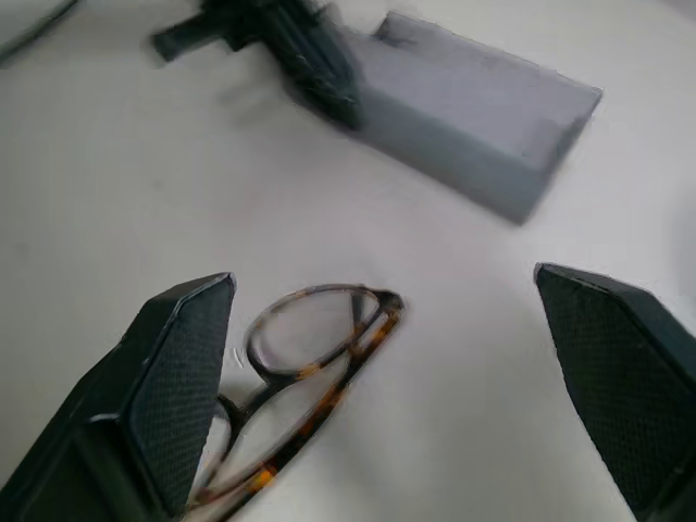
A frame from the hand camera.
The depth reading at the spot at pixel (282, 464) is 142 mm.
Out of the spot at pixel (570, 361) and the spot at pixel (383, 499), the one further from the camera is the spot at pixel (383, 499).
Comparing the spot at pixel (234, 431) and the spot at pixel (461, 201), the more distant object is the spot at pixel (461, 201).
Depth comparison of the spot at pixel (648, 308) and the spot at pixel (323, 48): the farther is the spot at pixel (323, 48).
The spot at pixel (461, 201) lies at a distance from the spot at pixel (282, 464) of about 153 mm.
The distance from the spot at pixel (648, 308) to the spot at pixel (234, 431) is 127 mm.
